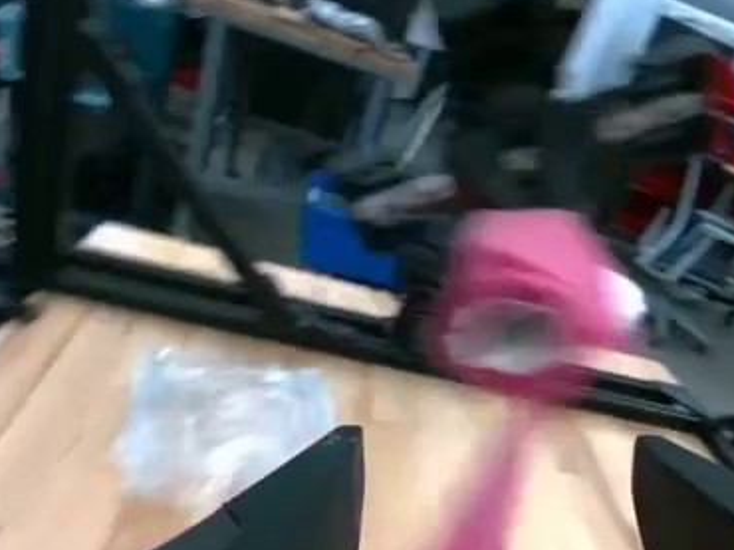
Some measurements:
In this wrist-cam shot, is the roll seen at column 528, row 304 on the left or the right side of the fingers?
Right for the roll seen at column 528, row 304.
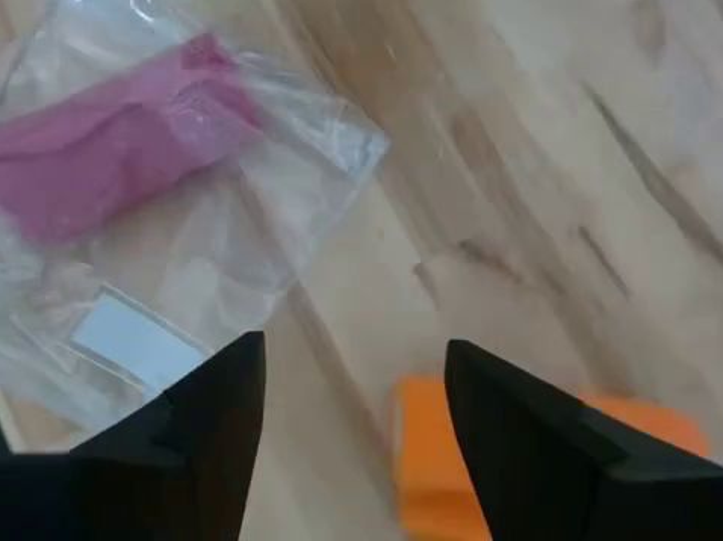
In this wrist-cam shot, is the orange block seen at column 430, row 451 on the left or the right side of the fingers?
Right for the orange block seen at column 430, row 451.
